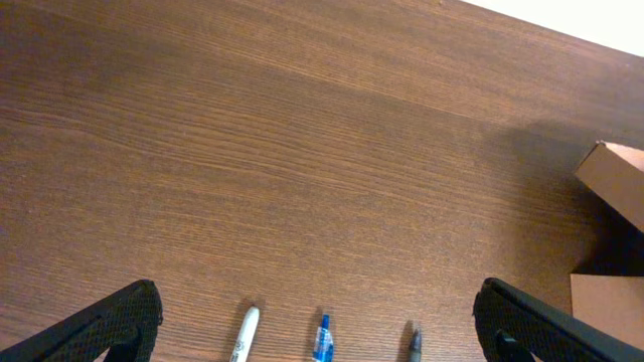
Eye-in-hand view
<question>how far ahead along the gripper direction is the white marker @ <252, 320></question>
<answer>11cm</answer>
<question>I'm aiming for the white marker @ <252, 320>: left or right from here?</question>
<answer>Left</answer>
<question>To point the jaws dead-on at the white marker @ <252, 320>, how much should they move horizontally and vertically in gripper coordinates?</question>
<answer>Left by 5cm / down by 13cm</answer>
